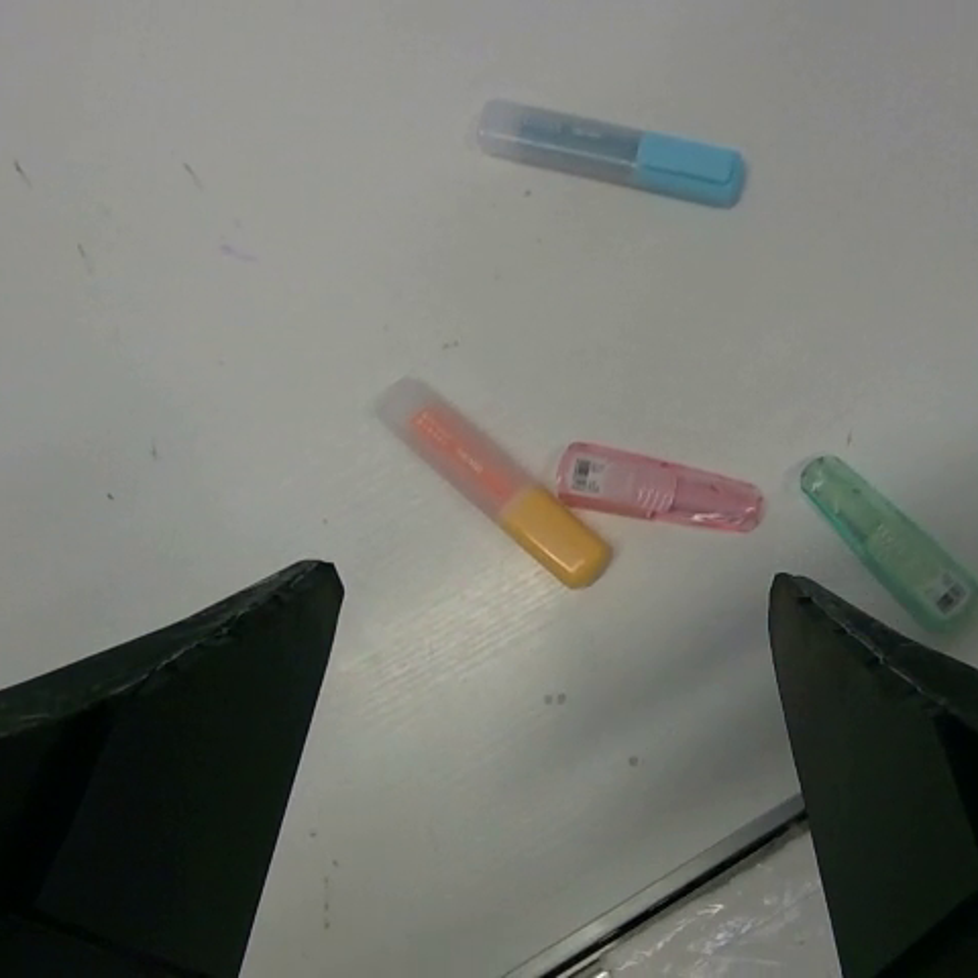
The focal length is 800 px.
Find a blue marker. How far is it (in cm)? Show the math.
Position in the image: (620, 155)
Endpoints: (477, 125), (742, 182)
Apparent size = √((742 − 477)² + (182 − 125)²) = 271 px
Actual size ≈ 12.0 cm
Depth = focal length × actual size / apparent size = 800 × 12.0 / 271 = 35.4 cm
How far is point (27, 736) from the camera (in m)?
0.07
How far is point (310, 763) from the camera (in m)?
0.34
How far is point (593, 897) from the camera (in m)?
0.32
